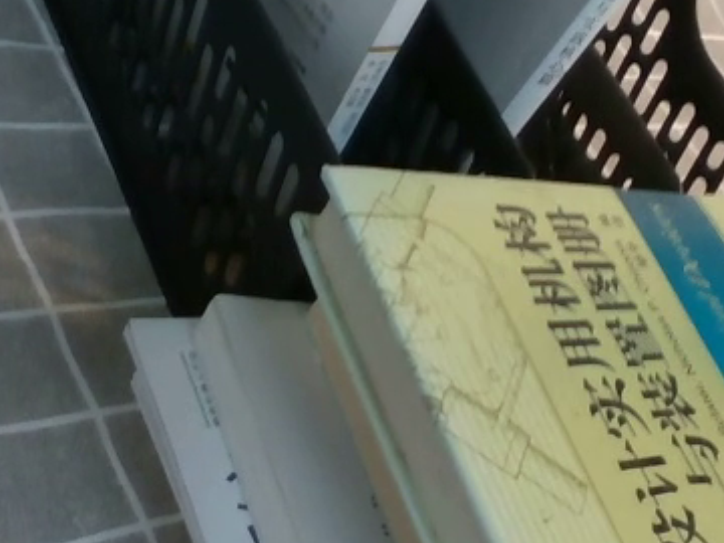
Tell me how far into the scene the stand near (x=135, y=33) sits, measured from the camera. 46.9 cm.
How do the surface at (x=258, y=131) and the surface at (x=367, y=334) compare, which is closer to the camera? The surface at (x=367, y=334).
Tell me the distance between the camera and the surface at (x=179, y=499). 34.5 cm.
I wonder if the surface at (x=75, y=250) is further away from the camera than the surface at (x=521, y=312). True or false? True.
